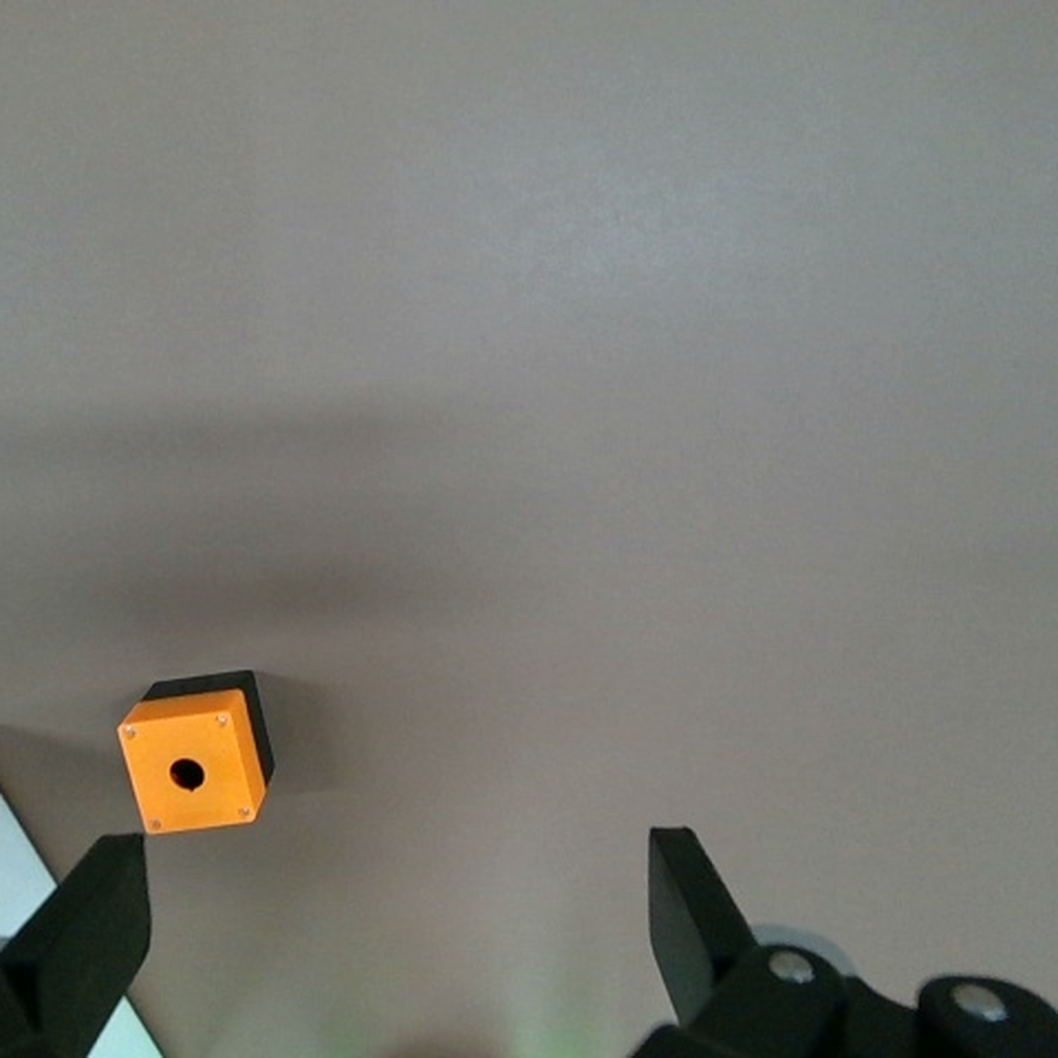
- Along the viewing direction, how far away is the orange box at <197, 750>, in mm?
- approximately 518mm
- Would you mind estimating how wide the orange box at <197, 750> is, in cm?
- approximately 8.8cm
